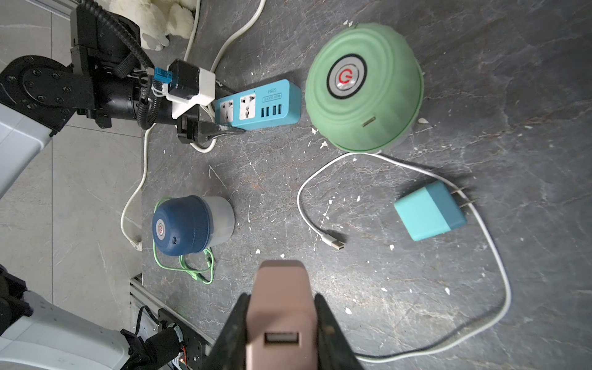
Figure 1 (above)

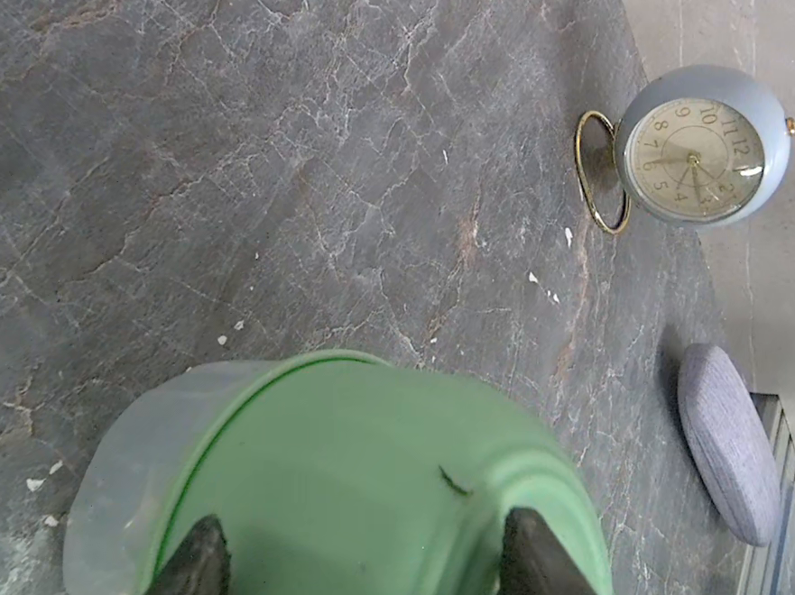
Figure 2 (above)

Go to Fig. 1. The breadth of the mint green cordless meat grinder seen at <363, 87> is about 9.2 cm.
